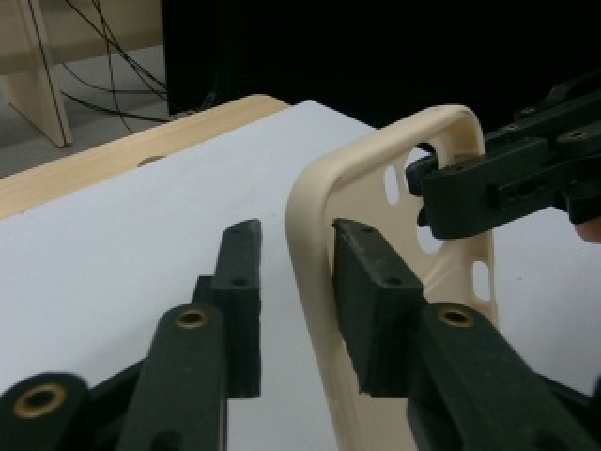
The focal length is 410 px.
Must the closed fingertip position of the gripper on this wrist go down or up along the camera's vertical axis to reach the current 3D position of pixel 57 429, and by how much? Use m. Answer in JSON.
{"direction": "down", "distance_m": 0.019}

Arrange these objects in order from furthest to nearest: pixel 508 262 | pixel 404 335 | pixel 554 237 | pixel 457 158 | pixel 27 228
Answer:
pixel 554 237 → pixel 508 262 → pixel 27 228 → pixel 457 158 → pixel 404 335

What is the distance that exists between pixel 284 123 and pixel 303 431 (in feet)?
1.229

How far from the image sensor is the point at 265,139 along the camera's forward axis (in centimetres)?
48.0

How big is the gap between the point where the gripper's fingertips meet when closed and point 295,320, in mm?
188

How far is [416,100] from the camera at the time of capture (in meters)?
1.093

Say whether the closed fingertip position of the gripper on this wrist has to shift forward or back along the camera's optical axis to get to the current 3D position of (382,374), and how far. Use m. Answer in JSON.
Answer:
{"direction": "back", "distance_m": 0.033}

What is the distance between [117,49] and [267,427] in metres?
1.655

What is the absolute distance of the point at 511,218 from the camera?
142mm

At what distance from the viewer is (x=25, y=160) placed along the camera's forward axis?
1480mm

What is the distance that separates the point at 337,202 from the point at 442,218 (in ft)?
0.152

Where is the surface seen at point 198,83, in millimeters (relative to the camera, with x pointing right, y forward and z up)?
(-373, 1454, 516)

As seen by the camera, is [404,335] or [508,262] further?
[508,262]

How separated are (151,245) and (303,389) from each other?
16.9 centimetres

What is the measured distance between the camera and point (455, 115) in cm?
13.6

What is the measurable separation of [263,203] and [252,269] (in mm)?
309

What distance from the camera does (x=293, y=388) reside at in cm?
25.3

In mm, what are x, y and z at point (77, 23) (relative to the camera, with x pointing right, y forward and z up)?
(-784, 1364, 713)

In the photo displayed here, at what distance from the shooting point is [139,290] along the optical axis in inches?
11.45

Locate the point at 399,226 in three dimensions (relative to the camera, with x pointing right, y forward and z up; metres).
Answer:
(0.035, 0.150, 0.000)

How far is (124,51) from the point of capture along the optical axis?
1540mm

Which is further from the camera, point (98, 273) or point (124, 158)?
point (124, 158)

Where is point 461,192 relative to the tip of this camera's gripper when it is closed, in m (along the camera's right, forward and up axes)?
(0.052, 0.021, 0.018)

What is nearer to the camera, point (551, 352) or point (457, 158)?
point (457, 158)

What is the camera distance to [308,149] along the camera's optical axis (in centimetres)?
47.3

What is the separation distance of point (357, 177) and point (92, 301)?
0.238 meters

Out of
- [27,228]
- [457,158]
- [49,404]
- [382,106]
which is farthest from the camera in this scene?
[382,106]
